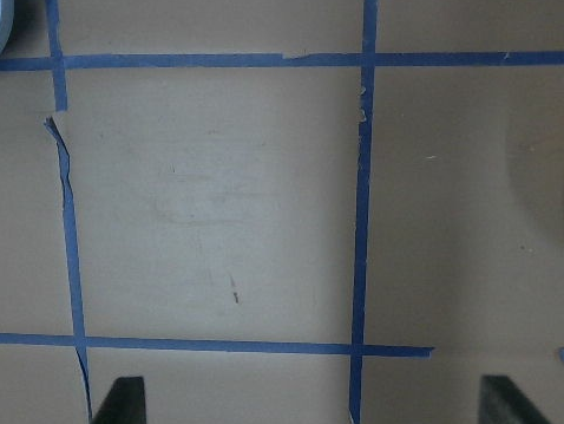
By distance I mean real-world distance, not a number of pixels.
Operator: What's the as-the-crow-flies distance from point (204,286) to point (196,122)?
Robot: About 0.137 m.
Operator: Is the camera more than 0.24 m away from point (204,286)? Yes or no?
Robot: Yes.
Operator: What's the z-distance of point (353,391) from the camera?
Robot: About 0.478 m.
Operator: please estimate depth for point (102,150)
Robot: About 0.434 m.
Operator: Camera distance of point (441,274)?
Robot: About 0.449 m.
